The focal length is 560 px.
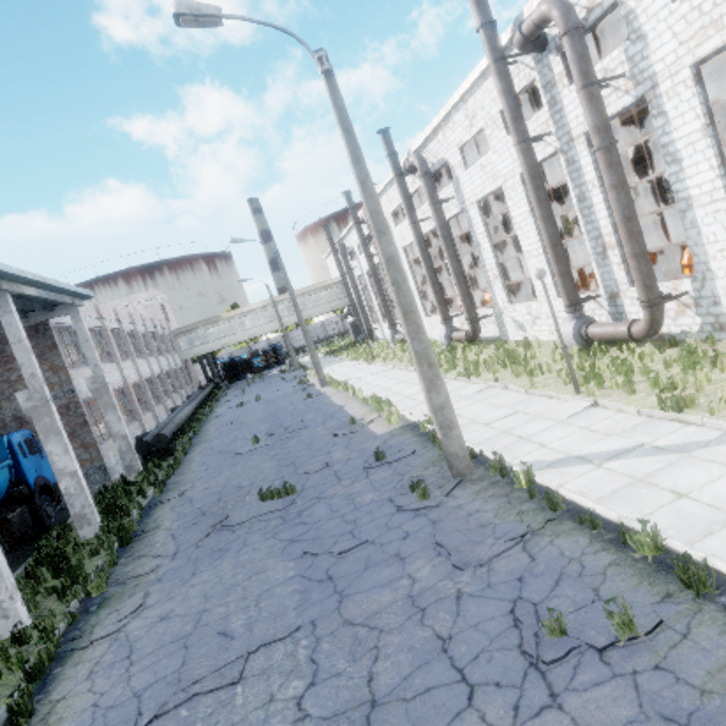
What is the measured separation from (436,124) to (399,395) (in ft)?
43.4

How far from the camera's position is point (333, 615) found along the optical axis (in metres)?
8.24

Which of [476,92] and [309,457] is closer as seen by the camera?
[309,457]

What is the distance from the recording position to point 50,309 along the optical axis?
23733mm

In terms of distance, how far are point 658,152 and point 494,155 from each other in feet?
66.9

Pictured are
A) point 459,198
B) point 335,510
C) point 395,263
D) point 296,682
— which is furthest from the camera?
point 459,198

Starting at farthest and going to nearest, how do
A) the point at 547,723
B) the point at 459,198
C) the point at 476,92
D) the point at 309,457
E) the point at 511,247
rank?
the point at 511,247, the point at 459,198, the point at 476,92, the point at 309,457, the point at 547,723

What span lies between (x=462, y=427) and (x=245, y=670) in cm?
903

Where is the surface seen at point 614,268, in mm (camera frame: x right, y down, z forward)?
(8378, -3147, 17921)

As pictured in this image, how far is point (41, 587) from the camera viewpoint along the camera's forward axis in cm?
1490

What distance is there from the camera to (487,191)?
80.0 feet

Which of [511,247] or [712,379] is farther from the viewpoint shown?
[511,247]

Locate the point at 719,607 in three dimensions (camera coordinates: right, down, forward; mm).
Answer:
(3633, 2467, 5516)

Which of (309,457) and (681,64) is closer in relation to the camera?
(681,64)

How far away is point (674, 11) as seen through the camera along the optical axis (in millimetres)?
12457

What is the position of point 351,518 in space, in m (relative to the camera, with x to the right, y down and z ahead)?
(-0.17, 3.16, 11.69)

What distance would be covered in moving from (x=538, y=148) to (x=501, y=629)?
17.6 m

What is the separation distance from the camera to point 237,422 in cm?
3335

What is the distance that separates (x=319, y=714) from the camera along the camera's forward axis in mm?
6343

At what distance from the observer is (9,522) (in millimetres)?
18172

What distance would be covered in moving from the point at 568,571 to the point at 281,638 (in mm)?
4056

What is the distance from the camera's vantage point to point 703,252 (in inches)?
557

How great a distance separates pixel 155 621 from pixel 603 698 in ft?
26.1
